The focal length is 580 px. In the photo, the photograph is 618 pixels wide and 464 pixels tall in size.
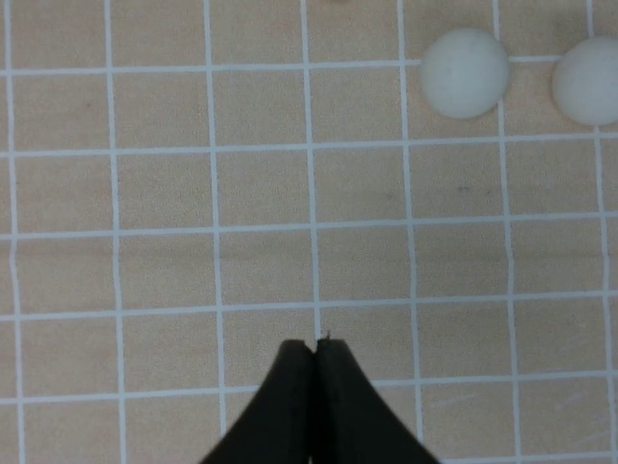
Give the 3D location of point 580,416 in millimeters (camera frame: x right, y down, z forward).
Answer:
(133, 91, 288)

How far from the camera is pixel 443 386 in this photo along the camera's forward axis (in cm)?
28.5

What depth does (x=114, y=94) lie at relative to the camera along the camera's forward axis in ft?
0.924

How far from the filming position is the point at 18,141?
0.278 meters

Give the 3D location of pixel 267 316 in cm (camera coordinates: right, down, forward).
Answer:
(-2.0, 4.1, 28.1)

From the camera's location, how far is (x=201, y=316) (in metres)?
0.280

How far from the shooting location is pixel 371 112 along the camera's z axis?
28.8cm

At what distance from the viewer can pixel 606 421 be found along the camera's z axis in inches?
11.35

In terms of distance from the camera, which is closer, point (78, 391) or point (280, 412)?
point (280, 412)

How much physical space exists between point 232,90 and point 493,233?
0.146 m

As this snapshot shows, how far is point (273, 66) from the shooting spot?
28.6cm

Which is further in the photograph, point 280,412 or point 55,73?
point 55,73

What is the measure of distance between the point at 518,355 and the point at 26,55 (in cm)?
28.0

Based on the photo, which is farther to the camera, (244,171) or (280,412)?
(244,171)

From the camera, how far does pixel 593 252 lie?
29.1 cm

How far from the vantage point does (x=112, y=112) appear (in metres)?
0.281

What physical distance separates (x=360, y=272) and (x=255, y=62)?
4.52 inches

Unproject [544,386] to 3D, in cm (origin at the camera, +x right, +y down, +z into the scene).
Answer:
(11.5, 7.6, 28.7)

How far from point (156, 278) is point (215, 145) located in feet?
0.232

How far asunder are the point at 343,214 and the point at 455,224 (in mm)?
56

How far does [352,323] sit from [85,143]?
155 millimetres
